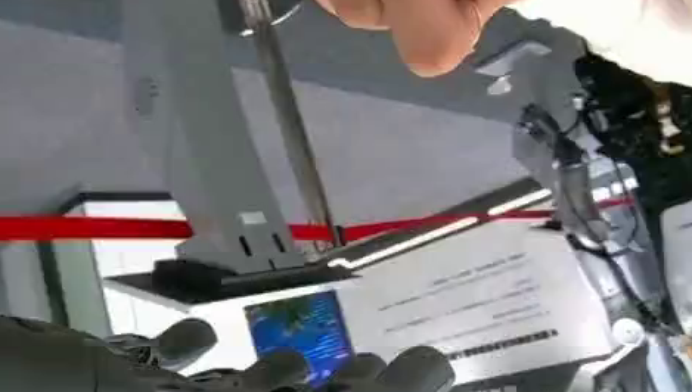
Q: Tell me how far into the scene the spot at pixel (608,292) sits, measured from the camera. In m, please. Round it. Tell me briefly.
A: The z-distance from the camera to the spot at pixel (608,292) is 1.65 metres.
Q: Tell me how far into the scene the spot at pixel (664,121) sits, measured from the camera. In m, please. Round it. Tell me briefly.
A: The z-distance from the camera to the spot at pixel (664,121) is 1.56 metres.
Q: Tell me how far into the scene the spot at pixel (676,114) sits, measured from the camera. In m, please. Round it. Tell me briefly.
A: The z-distance from the camera to the spot at pixel (676,114) is 1.54 metres.
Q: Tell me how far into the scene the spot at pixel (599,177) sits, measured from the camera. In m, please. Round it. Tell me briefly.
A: The z-distance from the camera to the spot at pixel (599,177) is 1.67 metres.
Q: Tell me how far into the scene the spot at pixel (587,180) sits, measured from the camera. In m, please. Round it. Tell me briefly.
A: The z-distance from the camera to the spot at pixel (587,180) is 1.68 metres.
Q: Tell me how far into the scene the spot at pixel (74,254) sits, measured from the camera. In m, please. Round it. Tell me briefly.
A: The z-distance from the camera to the spot at pixel (74,254) is 2.50 metres.
